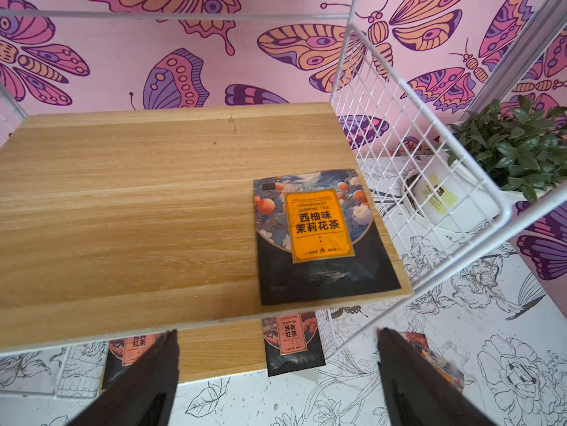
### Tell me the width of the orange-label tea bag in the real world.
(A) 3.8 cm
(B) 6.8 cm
A

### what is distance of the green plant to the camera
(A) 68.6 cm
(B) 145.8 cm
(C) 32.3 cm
C

